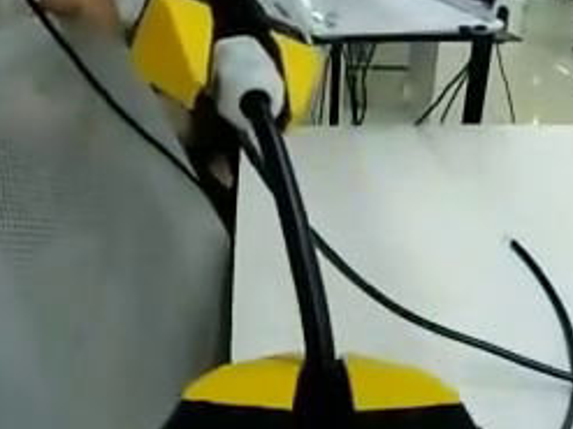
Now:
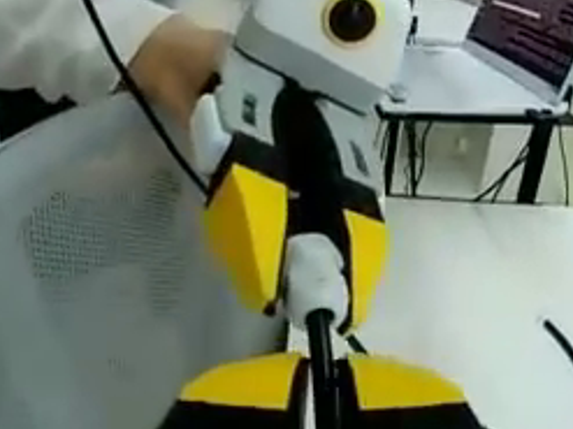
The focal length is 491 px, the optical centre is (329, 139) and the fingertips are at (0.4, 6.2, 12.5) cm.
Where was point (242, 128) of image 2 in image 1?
out of view
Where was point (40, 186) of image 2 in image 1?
out of view
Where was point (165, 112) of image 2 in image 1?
[88, 28]
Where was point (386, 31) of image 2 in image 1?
out of view
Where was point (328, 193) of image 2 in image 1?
[253, 25]
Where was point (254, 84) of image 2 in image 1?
out of view
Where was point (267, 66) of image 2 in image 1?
out of view
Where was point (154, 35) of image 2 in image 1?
out of view
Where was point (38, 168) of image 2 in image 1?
out of view
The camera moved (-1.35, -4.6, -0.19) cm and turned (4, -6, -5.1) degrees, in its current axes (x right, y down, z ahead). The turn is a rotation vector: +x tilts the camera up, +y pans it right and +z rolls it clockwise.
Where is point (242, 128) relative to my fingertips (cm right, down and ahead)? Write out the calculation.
Match in image 1: out of view, so can't triangulate
Depth ≈ 18.6 cm
Right of the camera = (x - centre x) · depth / focal length = (242 - 329) · 18.6 / 491 = -3.3 cm
Down from the camera = (y - centre y) · depth / focal length = (128 - 139) · 18.6 / 491 = -0.4 cm
Offset = (right, down, depth) - fingertips = (-3.3, -0.4, 18.6) - (0.4, 6.2, 12.5) = (-3.7, -6.6, 6.1) cm
Would closing now pinch that exact spot? no
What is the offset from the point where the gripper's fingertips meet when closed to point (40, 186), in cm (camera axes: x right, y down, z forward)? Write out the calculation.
Match in image 1: out of view, so can't triangulate
Depth ≈ 21.6 cm
Right of the camera ≈ -14.5 cm
Down from the camera ≈ 2.4 cm
Offset = (right, down, depth) - fingertips = (-14.5, 2.4, 21.6) - (0.4, 6.2, 12.5) = (-14.9, -3.8, 9.1) cm
Would closing now pinch that exact spot? no
